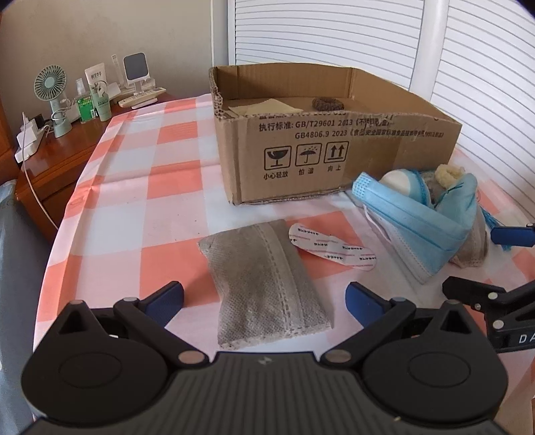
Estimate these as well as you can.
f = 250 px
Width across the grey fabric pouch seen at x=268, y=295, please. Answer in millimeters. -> Approximately 56 mm
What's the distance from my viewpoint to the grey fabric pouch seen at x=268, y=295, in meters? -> Approximately 0.139 m
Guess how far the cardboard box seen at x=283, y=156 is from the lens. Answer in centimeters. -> Approximately 17.6 cm
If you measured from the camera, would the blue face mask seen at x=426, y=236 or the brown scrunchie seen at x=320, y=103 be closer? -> The blue face mask
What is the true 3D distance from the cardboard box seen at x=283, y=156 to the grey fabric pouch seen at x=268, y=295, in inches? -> Approximately 3.9 in
